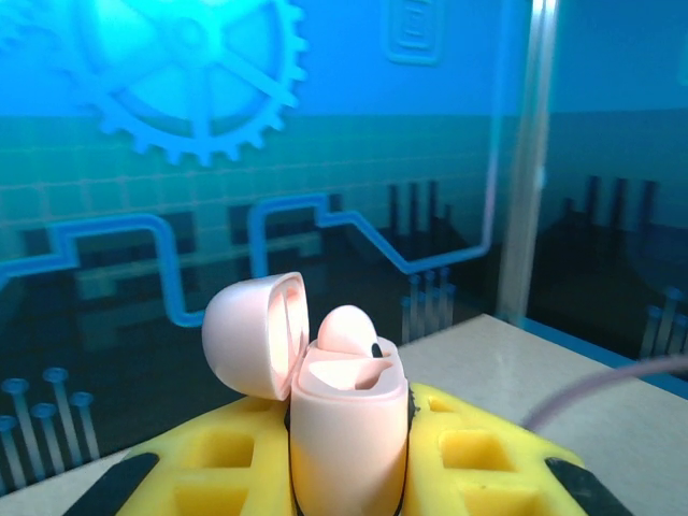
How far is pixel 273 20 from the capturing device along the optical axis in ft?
1.685

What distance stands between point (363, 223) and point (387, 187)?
6.9 centimetres

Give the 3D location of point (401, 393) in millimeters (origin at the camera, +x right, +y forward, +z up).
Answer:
(10, 70, -23)

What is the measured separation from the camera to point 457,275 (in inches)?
31.73

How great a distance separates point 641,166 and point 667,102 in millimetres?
95

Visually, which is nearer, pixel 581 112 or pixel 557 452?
pixel 557 452

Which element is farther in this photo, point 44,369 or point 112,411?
point 112,411

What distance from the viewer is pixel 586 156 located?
726 mm

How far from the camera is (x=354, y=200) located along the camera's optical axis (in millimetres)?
639

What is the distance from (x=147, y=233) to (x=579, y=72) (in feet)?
2.410

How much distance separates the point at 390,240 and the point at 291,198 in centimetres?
19.5

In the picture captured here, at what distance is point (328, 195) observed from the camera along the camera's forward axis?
0.612m

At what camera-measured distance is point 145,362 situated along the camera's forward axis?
0.521 metres

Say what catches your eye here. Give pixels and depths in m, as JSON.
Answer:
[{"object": "pale pink charging case", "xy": [350, 441], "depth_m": 0.067}]

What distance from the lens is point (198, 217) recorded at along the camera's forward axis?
1.699 ft

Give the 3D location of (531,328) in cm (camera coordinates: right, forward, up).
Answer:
(39.0, 86.5, -14.7)

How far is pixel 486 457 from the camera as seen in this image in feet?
0.217

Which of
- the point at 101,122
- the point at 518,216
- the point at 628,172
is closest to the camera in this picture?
the point at 101,122
